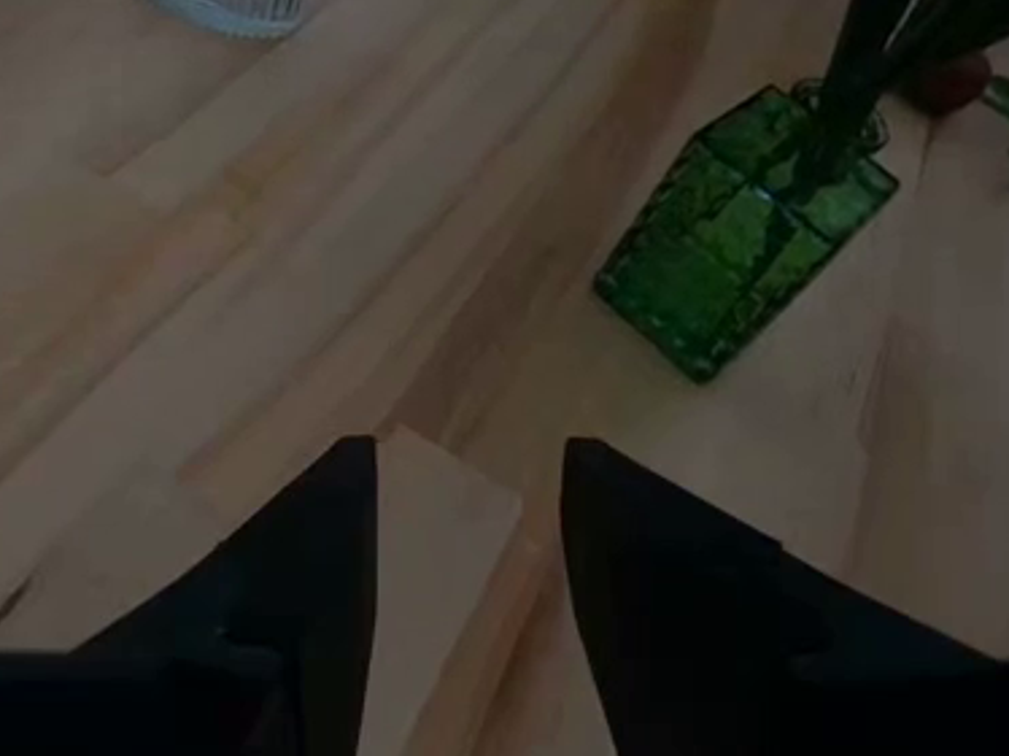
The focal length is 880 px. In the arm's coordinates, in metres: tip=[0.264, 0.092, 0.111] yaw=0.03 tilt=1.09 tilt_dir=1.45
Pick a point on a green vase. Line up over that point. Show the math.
Green vase: pixel (729, 241)
Going straight down, the gripper lands at: (304, 748)
Offset right in the image ≈ 0.109 m
Offset up in the image ≈ 0.135 m
Image right, in the arm's axes = (cos(yaw), sin(yaw)) = (cos(0.03), sin(0.03)) = (1.000, 0.030)
Image up, in the arm's axes = (-sin(yaw), cos(yaw)) = (-0.030, 1.000)
Move = offset right × image right + offset up × image up = 0.109 × (1.000, 0.030) + 0.135 × (-0.030, 1.000) = (0.105, 0.138) m
Target = tip + move = (0.264, 0.092) + (0.105, 0.138) = (0.369, 0.230) m
Length of the move = √(0.105² + 0.138²) = 0.173 m
Lined up before the move (within 0.02 m)? 0.173 ≥ 0.02, so no
